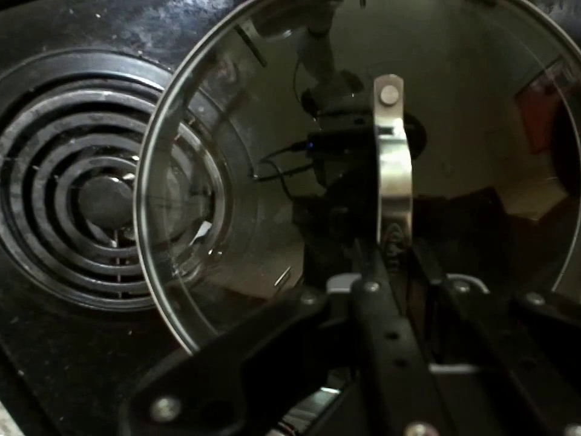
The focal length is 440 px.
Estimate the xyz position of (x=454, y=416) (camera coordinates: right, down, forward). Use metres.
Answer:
(0.031, 0.037, 0.082)

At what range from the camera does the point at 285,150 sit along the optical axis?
0.812 ft

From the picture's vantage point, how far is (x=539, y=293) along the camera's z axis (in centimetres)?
11.8

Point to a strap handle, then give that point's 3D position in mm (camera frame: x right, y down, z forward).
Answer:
[394,176], at (39, -16, 165)

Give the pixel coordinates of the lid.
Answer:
(481, 138)

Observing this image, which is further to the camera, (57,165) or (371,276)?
(57,165)

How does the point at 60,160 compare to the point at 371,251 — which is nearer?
the point at 371,251

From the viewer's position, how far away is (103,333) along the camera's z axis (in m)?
0.326

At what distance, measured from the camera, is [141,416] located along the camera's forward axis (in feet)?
0.263

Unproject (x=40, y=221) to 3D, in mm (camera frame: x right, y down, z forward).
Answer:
(-155, 2, 282)

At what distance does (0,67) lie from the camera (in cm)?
25.8

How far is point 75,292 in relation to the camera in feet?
0.996

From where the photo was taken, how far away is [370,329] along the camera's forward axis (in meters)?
0.100

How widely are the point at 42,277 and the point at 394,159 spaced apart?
247 millimetres

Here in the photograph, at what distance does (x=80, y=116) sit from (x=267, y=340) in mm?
217

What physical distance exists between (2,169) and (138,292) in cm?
11.3

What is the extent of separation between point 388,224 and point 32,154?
8.55 inches

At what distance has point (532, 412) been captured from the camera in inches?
2.86

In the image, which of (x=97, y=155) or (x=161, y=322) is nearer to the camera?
(x=97, y=155)
